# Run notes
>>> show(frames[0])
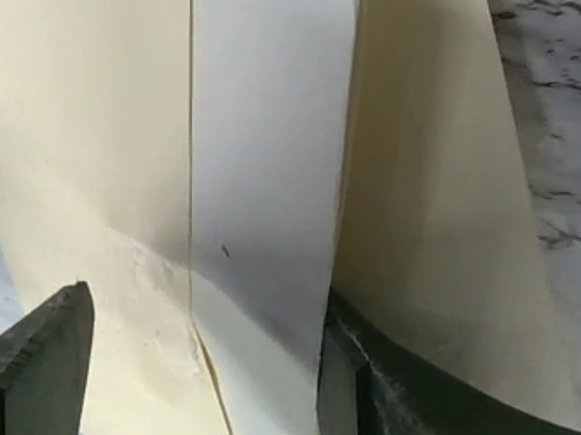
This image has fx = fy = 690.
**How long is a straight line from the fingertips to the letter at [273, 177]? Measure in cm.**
3.6cm

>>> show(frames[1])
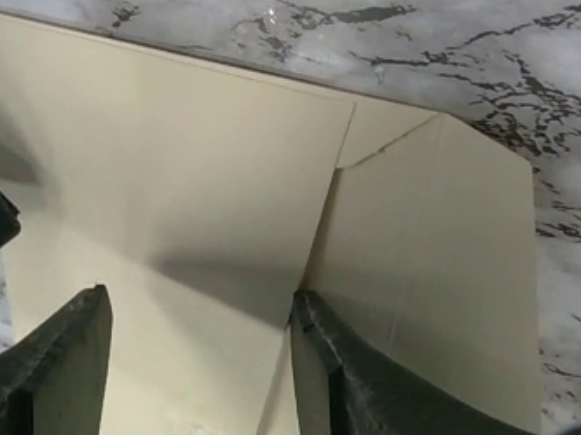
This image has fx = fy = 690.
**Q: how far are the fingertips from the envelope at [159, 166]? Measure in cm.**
3.2cm

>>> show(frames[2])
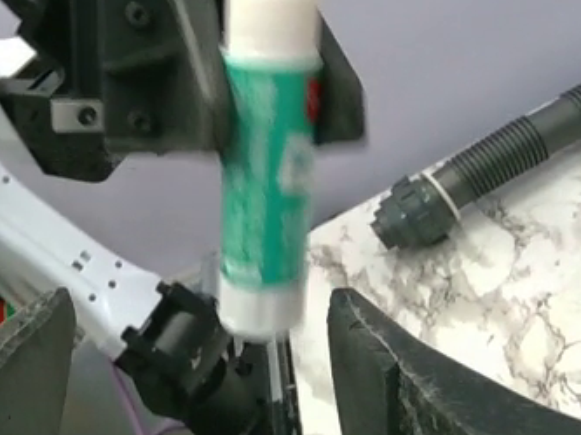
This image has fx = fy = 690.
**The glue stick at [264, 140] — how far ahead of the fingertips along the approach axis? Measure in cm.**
1.3cm

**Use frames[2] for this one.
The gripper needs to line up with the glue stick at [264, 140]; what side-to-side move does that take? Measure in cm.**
1.3cm to the right

